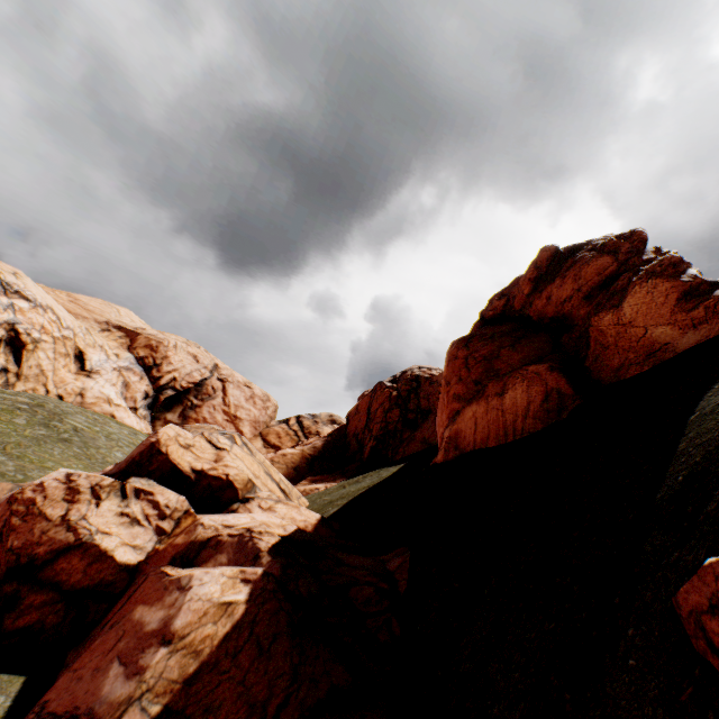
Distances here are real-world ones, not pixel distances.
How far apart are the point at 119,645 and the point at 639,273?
16847mm

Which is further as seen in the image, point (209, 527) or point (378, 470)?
point (378, 470)

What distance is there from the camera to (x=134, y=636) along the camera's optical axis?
7535 mm

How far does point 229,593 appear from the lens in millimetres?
7996

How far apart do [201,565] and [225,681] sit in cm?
420

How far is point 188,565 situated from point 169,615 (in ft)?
9.78

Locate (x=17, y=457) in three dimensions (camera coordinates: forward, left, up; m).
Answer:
(20.97, 19.95, -5.73)

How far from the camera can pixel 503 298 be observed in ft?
57.0

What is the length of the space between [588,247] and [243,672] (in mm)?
18129

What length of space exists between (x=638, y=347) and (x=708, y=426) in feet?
20.5

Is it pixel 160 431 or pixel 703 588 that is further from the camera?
pixel 160 431

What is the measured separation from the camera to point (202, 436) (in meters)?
18.5

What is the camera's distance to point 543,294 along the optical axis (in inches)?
607

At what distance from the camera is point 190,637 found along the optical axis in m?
6.99

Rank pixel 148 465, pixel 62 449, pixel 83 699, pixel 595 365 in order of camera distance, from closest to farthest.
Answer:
pixel 83 699 → pixel 595 365 → pixel 148 465 → pixel 62 449

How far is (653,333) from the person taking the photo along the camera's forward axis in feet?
34.8

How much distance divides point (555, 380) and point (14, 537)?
18.5m

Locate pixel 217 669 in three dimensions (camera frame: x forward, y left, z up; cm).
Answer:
(665, 263, -572)

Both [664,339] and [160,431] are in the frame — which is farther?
[160,431]

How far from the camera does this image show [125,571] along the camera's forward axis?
1070 centimetres

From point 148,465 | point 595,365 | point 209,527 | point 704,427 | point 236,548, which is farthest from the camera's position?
point 148,465

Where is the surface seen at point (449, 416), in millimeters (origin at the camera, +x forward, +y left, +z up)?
(17703, -4453, -2794)

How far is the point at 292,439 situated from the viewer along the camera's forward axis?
6294 cm
